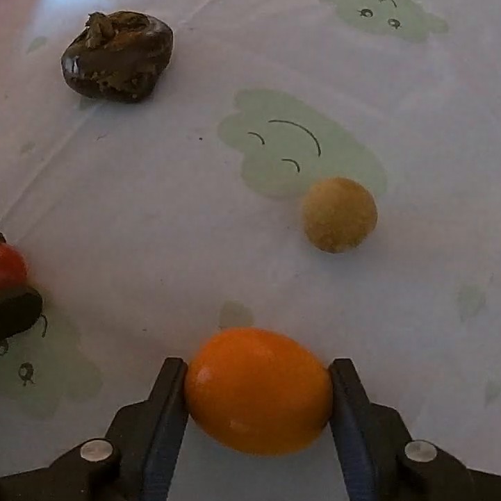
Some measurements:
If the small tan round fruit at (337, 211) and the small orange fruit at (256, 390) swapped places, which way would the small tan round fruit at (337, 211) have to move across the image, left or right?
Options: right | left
left
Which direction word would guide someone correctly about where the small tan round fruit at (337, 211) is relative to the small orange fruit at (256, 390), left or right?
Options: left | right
right
